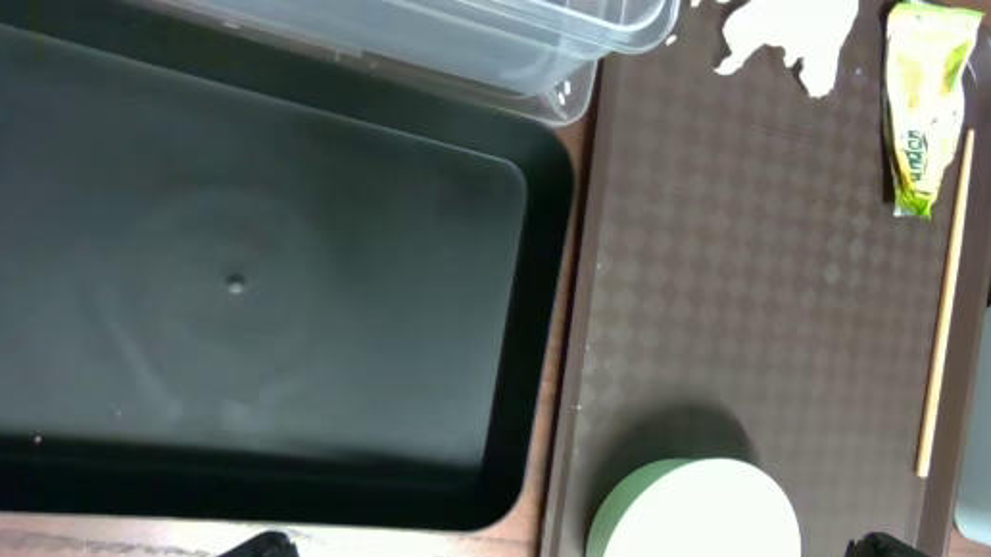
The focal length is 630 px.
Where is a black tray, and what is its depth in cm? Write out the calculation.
Pixel: (262, 229)
Opposite edges: (244, 519), (264, 47)
Size in pixels = √((264 - 244)² + (519 - 47)²) = 472 px
Physical size ≈ 19.3 cm
Depth = focal length · physical size / size in pixels = 630 · 19.3 / 472 = 25.8 cm
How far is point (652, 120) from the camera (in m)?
0.338
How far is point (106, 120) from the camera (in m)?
0.251
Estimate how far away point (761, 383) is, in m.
0.376
